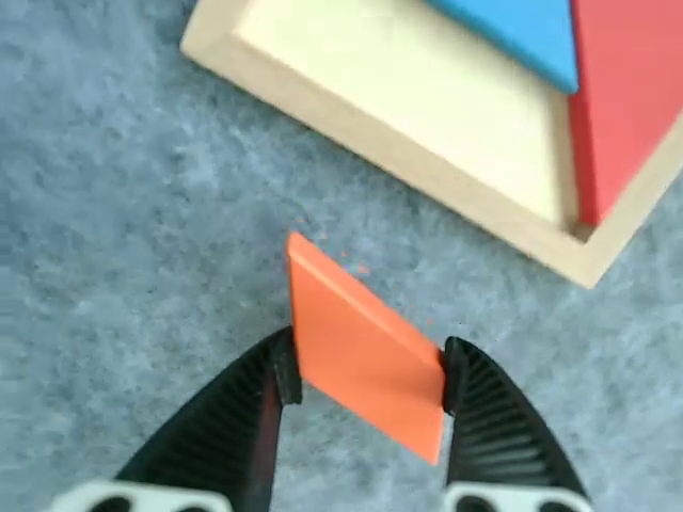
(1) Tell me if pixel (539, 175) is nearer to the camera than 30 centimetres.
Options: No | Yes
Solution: Yes
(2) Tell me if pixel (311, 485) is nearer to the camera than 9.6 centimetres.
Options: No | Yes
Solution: No
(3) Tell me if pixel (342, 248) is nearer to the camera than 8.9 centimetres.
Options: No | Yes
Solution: No
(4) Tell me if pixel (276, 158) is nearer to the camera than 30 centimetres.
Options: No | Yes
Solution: Yes
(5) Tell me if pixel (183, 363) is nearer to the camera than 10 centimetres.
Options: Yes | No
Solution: No
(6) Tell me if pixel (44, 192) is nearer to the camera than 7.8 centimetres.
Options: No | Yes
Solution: No
